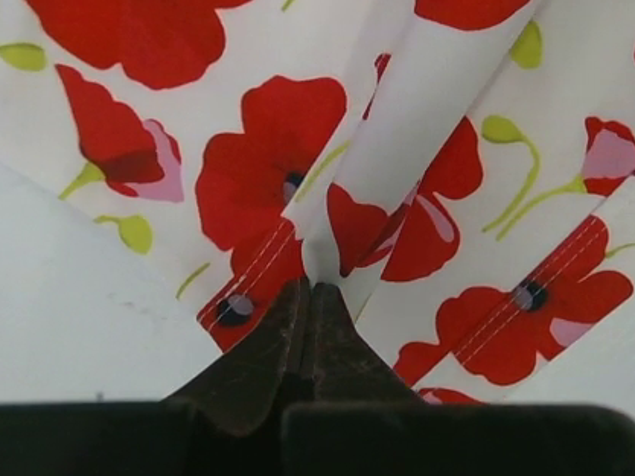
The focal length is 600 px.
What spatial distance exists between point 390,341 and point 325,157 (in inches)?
2.57

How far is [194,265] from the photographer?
0.22 metres

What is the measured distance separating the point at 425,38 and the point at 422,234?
0.06m

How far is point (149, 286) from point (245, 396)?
0.16 m

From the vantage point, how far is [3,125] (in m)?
0.21

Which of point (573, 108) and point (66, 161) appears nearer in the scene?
point (573, 108)

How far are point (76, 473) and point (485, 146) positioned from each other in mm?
163

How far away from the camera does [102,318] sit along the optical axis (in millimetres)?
239

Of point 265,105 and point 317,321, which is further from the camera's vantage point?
point 265,105

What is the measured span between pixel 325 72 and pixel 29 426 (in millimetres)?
161

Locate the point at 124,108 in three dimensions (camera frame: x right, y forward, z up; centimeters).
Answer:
(-6.4, 19.8, 4.3)

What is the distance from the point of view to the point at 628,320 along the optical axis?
189 millimetres

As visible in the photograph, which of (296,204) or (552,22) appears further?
(296,204)

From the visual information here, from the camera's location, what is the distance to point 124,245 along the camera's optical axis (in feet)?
0.73

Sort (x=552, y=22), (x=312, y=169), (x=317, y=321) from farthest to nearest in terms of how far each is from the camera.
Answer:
(x=312, y=169)
(x=552, y=22)
(x=317, y=321)

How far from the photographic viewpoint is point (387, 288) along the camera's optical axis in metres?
0.20

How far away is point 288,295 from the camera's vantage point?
0.13 metres

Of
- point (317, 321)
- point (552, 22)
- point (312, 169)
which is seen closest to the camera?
point (317, 321)

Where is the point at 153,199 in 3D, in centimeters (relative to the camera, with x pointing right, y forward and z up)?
(-5.7, 20.9, 1.3)

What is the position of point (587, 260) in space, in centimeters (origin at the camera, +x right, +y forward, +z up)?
(8.3, 17.9, -0.7)

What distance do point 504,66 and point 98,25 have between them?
0.414ft

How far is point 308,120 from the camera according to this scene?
187mm

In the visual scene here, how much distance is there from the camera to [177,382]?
0.792 ft
